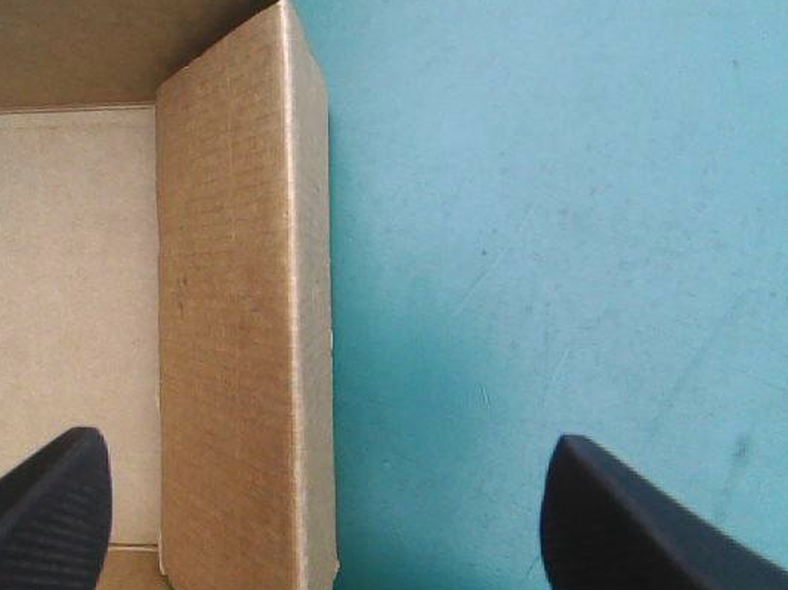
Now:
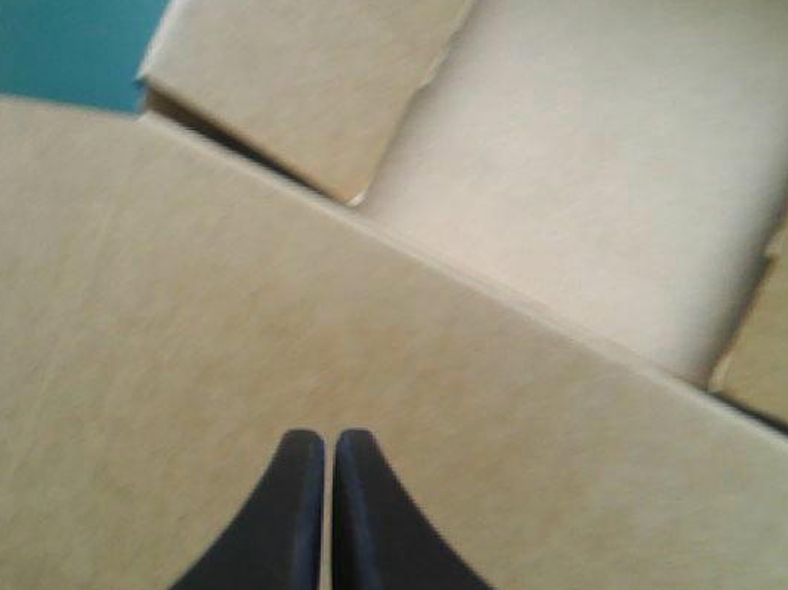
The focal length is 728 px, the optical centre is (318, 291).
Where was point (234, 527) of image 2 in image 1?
on the gripper
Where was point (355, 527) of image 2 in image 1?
on the gripper
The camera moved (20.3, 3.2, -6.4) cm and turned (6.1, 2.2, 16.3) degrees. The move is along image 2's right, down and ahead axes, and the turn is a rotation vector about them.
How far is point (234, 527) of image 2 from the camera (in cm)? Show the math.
Match in image 1: it moves with the camera, so can't triangulate
Depth by eye ≈ 8.8 cm
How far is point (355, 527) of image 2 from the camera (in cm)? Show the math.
Match in image 1: it moves with the camera, so can't triangulate
Depth by eye ≈ 8.9 cm
